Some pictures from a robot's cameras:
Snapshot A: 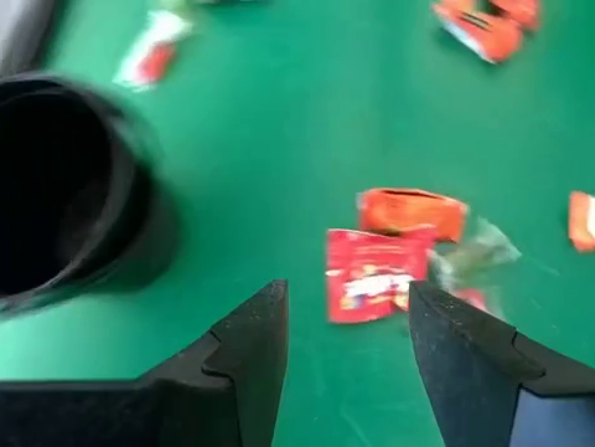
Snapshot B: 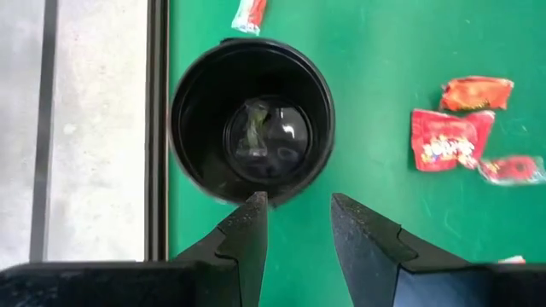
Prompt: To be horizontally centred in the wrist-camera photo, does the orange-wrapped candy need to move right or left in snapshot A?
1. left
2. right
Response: 1

